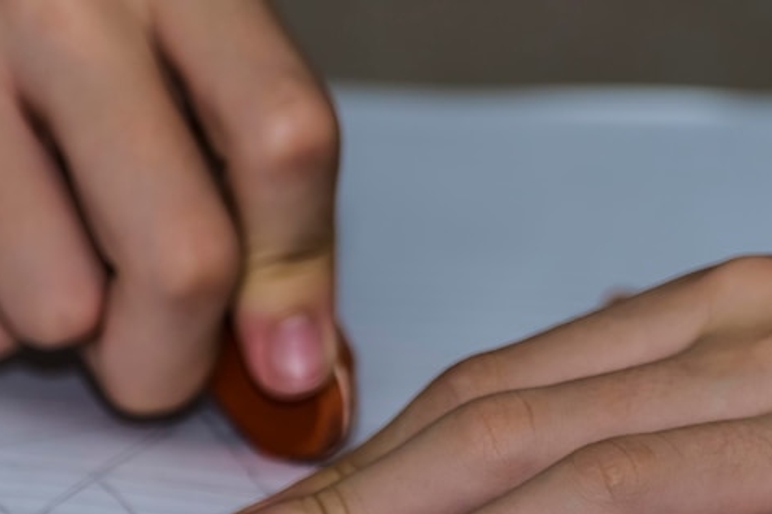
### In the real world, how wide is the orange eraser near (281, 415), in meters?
0.021 metres

